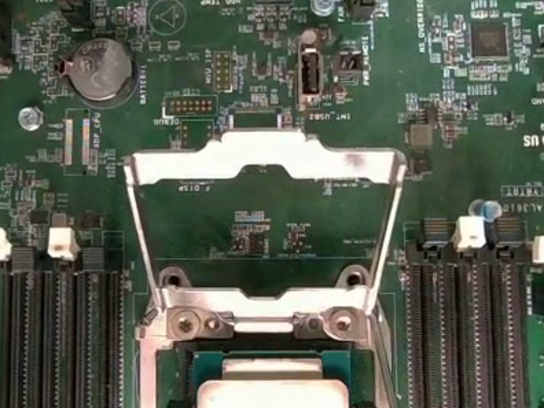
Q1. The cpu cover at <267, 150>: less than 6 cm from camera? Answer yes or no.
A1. No

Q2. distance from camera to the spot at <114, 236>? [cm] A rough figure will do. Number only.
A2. 17

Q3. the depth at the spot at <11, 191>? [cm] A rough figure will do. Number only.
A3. 17

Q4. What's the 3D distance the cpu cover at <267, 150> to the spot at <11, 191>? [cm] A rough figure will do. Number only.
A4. 10

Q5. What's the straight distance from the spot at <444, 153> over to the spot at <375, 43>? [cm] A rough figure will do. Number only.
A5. 4

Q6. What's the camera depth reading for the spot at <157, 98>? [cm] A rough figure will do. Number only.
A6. 17

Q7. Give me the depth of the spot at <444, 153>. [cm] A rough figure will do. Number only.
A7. 17

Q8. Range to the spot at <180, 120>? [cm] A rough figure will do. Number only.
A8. 17

